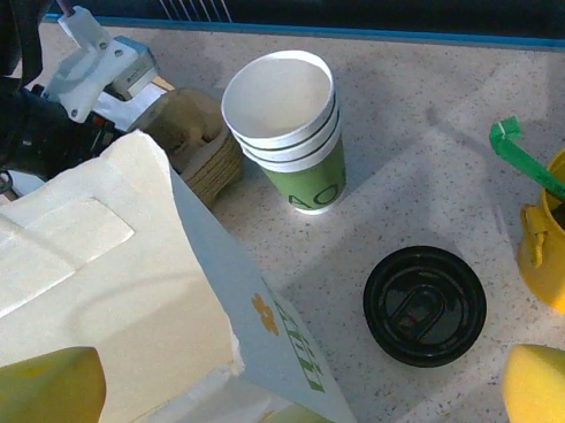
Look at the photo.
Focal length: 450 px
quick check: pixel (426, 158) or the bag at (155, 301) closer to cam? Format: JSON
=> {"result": "bag at (155, 301)"}
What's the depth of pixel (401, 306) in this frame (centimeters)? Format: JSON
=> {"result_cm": 35.5}
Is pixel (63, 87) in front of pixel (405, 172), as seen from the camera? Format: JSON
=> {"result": true}
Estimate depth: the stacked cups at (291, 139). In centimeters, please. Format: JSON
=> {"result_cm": 32.5}
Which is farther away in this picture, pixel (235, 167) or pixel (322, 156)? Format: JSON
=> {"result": "pixel (235, 167)"}
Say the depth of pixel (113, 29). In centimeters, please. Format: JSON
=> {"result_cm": 71.0}
